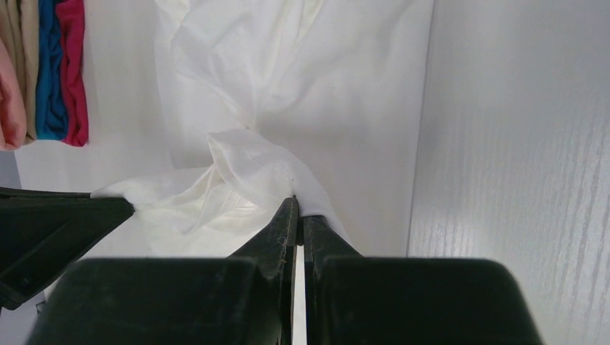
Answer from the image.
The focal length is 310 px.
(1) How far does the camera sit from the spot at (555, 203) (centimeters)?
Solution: Approximately 15.5 cm
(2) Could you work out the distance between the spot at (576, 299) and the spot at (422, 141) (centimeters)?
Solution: Approximately 11.2 cm
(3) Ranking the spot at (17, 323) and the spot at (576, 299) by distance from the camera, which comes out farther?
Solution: The spot at (17, 323)
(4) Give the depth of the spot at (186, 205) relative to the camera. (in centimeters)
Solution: Approximately 22.3 cm
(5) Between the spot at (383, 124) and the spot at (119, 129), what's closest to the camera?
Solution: The spot at (383, 124)
